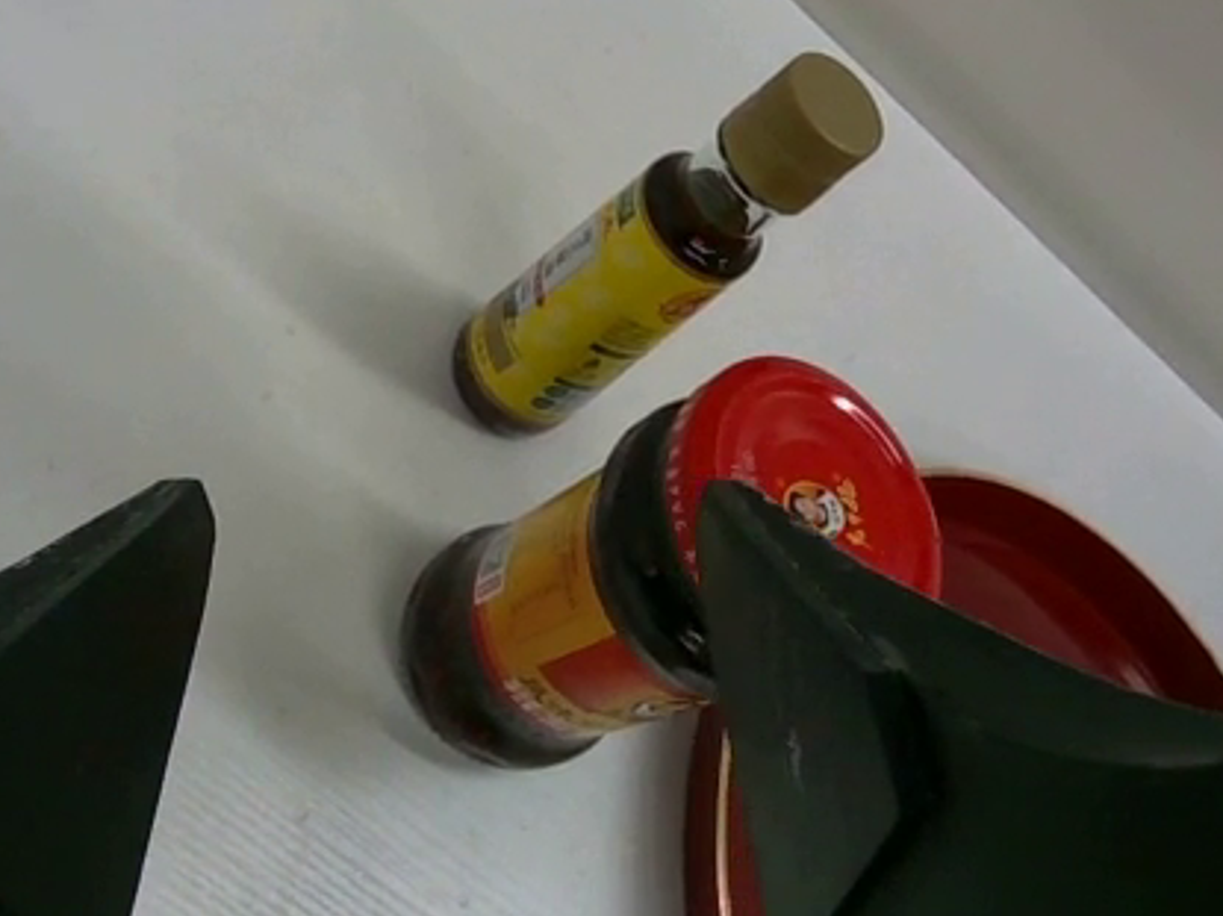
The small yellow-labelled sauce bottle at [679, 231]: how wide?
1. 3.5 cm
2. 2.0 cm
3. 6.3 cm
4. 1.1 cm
1
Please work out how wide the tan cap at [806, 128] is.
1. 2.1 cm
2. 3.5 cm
2
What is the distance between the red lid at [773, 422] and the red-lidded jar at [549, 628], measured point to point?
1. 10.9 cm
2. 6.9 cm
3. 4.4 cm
2
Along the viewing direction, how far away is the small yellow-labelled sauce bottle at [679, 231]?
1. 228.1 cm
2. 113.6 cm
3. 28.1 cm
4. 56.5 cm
3
